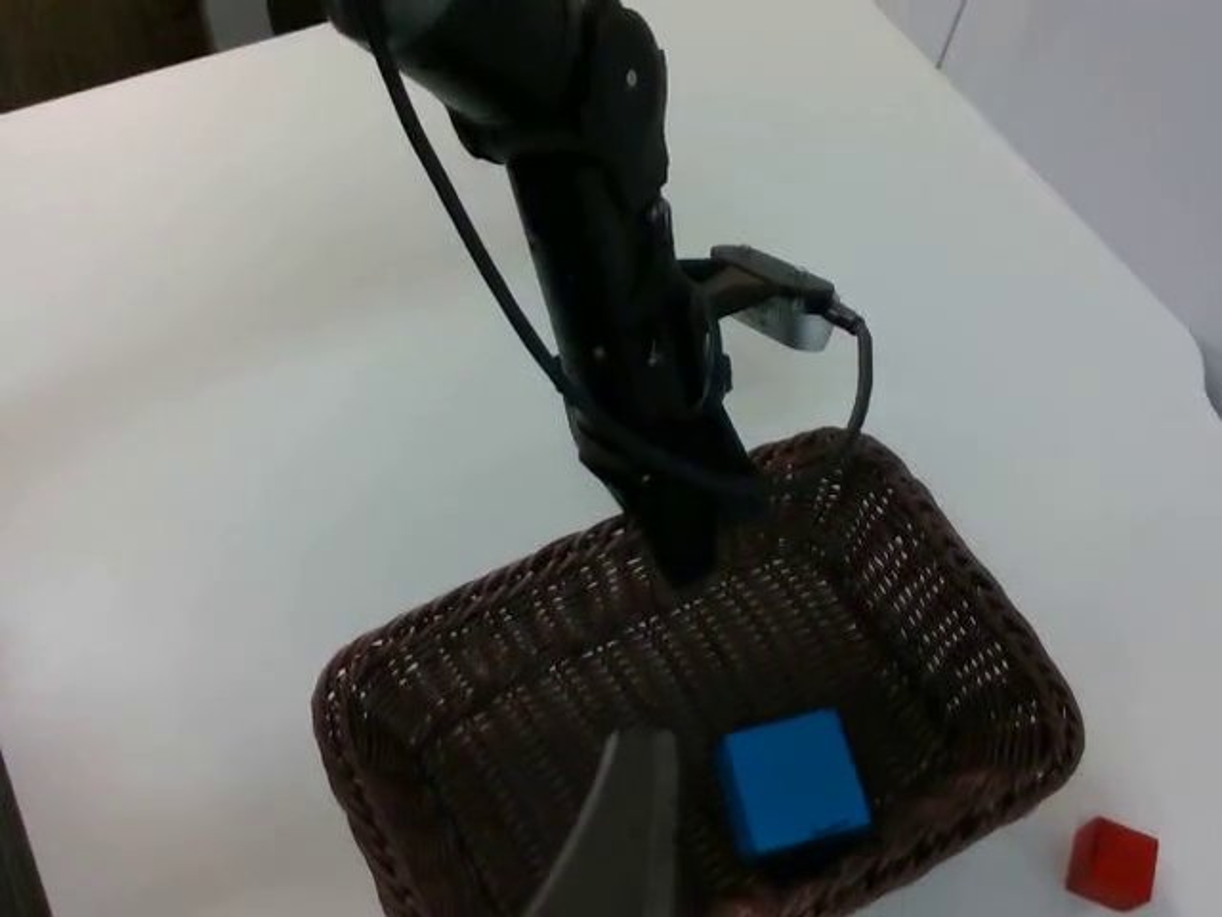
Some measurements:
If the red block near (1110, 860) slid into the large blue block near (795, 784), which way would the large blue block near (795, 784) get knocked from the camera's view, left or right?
left

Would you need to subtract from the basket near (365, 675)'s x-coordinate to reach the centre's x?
no

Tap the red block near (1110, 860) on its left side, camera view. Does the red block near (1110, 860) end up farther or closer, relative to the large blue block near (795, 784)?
farther

